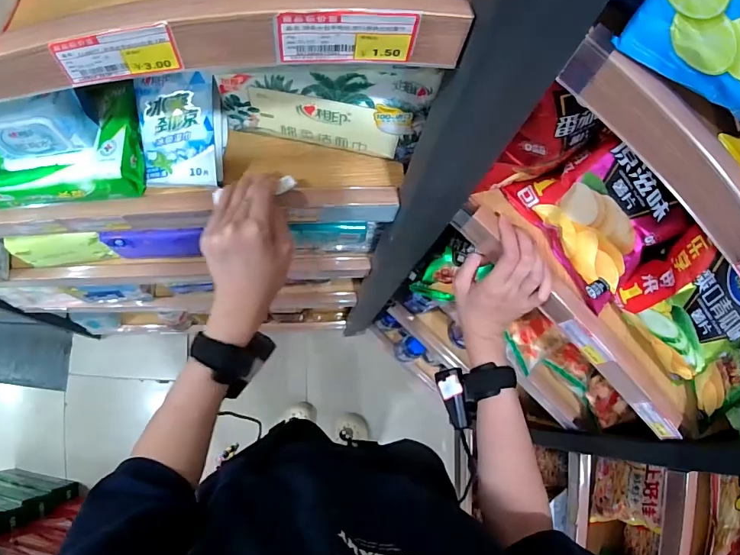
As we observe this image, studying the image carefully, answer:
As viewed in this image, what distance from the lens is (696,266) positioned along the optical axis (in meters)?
0.349

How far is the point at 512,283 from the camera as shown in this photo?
0.450 meters

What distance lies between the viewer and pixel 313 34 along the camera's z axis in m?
0.213

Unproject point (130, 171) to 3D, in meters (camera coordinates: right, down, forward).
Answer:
(-0.223, -0.099, 0.392)

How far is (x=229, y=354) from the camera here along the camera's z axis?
0.386m

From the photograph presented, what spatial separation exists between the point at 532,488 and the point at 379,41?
38.7 centimetres

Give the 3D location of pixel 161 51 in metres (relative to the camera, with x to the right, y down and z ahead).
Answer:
(-0.106, -0.118, 0.207)

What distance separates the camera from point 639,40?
19.2cm

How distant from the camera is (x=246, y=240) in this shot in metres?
0.369

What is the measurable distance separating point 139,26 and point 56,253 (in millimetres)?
530

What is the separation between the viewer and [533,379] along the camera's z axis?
0.655 metres

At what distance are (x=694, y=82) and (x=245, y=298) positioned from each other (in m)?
0.358

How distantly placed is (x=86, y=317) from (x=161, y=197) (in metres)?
0.854

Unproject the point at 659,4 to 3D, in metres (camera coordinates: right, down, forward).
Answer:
(0.148, -0.132, 0.171)

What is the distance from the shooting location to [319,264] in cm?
70.1

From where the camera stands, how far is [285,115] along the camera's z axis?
0.408 meters

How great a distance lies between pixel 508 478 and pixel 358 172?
12.91 inches

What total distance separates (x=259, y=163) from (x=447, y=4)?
0.972 feet

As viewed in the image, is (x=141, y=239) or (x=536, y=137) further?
(x=141, y=239)
